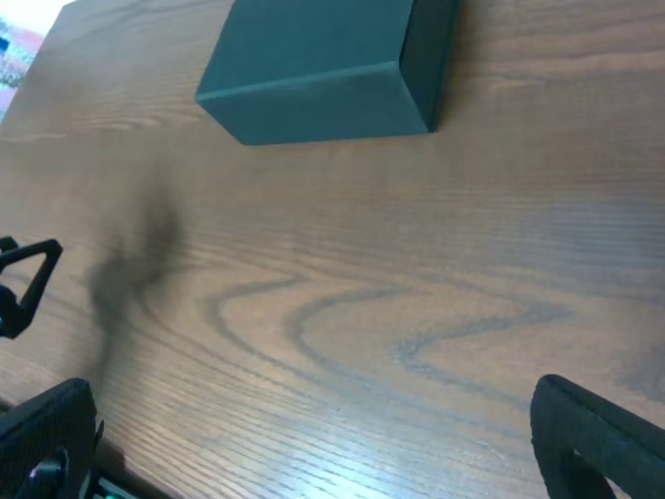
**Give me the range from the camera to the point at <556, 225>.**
0.311 m

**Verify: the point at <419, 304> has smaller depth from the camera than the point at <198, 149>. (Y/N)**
Y

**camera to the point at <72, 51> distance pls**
0.808 m

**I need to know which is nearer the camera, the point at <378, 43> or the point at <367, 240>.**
the point at <378, 43>

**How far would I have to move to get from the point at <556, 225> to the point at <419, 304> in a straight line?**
0.106 m

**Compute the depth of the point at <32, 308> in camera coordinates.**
0.358 m

